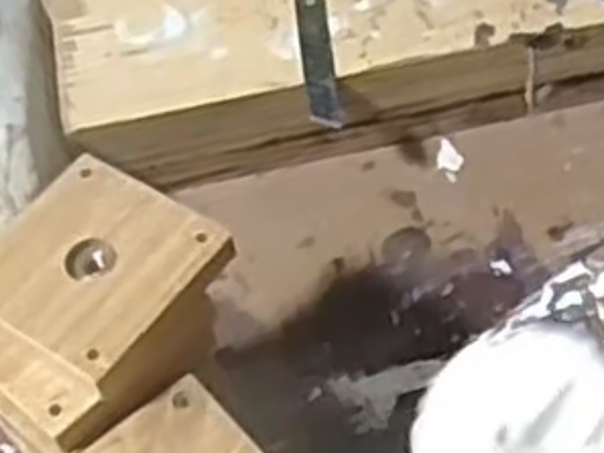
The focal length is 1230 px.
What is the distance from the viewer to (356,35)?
2.256ft

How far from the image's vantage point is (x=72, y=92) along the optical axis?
2.258 ft

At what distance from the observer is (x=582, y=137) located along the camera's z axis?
2.368 feet

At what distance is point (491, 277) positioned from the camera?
67.1 centimetres

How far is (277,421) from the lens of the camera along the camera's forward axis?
634mm

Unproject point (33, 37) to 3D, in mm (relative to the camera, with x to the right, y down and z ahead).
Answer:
(-146, -104, 694)

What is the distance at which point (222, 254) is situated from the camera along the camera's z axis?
50.8cm

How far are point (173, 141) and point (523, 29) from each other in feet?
0.67

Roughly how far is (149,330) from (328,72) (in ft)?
0.78

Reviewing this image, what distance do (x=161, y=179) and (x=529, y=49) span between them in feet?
0.72

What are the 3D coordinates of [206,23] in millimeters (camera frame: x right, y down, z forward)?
(-53, -115, 703)

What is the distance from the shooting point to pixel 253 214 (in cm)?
72.1

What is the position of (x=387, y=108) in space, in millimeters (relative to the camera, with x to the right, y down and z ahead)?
(49, -67, 695)

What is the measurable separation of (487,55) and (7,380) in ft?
1.07

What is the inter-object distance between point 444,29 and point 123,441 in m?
0.31

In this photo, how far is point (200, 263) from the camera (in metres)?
0.50

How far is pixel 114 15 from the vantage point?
71.3 centimetres

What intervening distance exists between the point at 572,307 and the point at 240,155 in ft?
0.68
